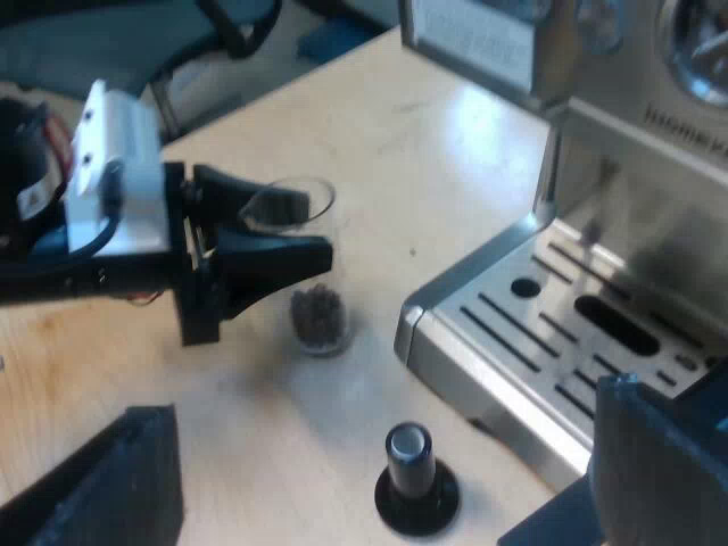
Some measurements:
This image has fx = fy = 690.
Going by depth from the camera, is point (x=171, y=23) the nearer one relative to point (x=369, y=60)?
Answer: no
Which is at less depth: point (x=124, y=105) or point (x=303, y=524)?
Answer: point (x=124, y=105)
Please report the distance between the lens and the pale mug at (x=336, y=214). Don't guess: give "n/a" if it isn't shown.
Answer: n/a
